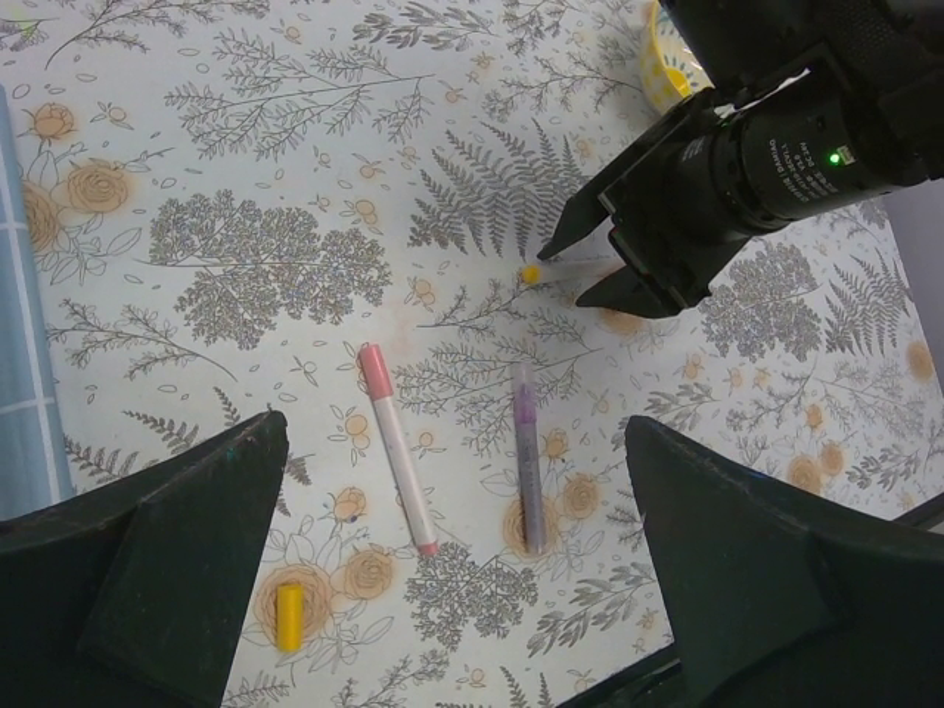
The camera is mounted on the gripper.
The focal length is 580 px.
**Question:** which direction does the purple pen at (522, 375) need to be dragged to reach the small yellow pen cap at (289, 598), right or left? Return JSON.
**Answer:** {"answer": "left"}

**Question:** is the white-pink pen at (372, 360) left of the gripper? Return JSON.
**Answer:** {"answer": true}

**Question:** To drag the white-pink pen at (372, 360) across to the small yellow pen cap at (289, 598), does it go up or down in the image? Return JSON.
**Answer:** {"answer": "down"}

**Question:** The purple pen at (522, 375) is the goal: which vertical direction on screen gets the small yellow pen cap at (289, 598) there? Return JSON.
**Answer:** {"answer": "up"}

